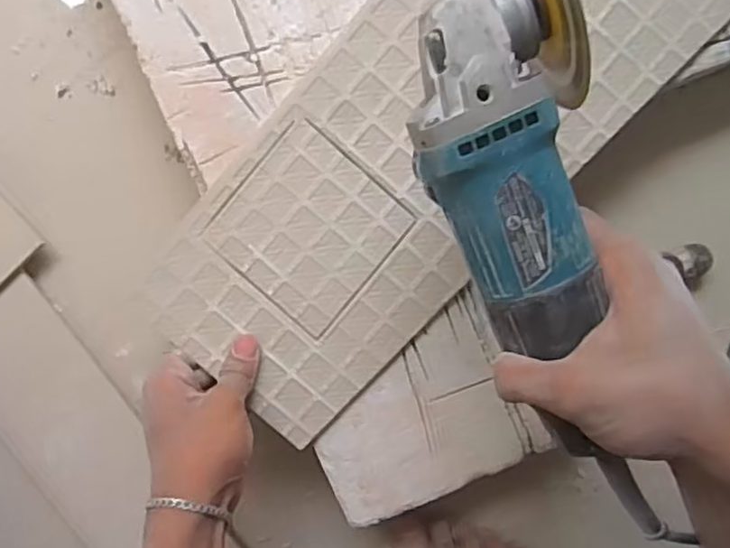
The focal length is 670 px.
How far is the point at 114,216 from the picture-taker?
1.805 ft

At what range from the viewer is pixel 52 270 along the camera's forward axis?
0.543 meters

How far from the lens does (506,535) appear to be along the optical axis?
1.834 ft

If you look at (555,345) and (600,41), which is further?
(600,41)

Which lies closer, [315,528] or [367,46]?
[367,46]

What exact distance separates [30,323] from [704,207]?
0.551m

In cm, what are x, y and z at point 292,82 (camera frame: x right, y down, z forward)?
(-5.1, -13.1, 47.4)

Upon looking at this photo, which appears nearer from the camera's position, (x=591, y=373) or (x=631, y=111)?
(x=591, y=373)

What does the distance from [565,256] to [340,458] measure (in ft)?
0.789

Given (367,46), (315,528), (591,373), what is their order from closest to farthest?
(591,373) → (367,46) → (315,528)

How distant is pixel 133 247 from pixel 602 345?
38.8cm

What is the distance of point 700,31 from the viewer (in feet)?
1.547

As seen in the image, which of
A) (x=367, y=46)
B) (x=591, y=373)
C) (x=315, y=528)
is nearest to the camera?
(x=591, y=373)

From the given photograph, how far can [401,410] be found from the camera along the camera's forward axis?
1.596 feet

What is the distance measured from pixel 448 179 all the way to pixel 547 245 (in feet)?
0.187

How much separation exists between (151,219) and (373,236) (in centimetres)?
20.0

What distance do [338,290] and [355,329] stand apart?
0.030m

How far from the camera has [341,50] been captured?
471 millimetres

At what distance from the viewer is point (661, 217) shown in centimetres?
55.0

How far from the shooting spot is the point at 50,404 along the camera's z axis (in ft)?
1.733

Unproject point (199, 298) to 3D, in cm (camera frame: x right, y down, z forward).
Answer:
(-11.6, 1.8, 47.0)

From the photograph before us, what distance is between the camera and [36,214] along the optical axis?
0.540 m

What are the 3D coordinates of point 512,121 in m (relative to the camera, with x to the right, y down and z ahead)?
(0.066, -0.068, 0.310)
